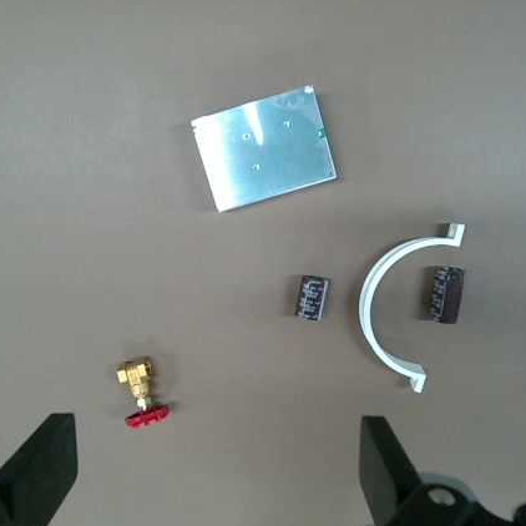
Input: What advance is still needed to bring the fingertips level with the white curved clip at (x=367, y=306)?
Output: 37.9 cm.
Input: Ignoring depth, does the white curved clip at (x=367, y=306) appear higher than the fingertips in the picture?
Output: Yes.
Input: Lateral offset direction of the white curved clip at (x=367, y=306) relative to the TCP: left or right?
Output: Right.
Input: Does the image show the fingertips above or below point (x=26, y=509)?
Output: Above.
